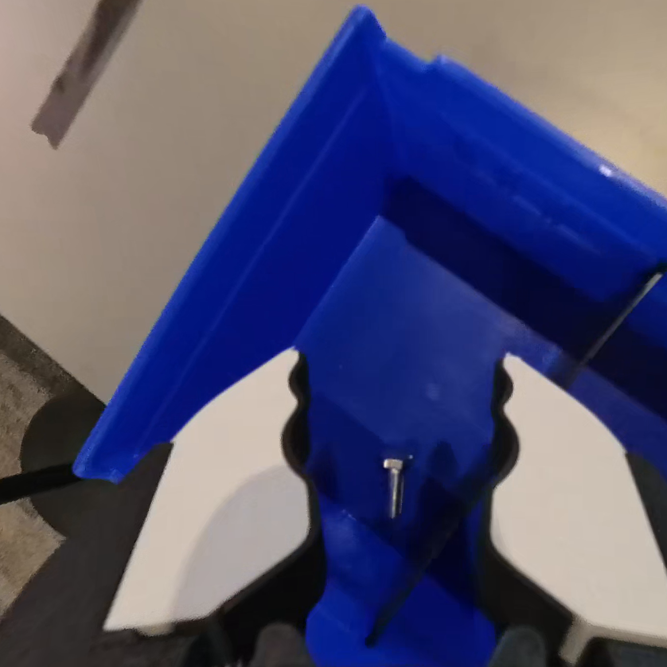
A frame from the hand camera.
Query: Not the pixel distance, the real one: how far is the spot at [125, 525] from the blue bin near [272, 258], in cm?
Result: 16.0 centimeters.
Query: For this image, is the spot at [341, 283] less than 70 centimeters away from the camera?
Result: Yes.
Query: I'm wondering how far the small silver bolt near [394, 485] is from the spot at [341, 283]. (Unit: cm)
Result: 12.1 centimeters.
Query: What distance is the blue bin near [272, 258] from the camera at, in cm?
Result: 22.4 centimeters.
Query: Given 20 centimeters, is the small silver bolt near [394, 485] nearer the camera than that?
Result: No.
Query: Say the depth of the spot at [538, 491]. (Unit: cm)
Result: 7.4 centimeters.
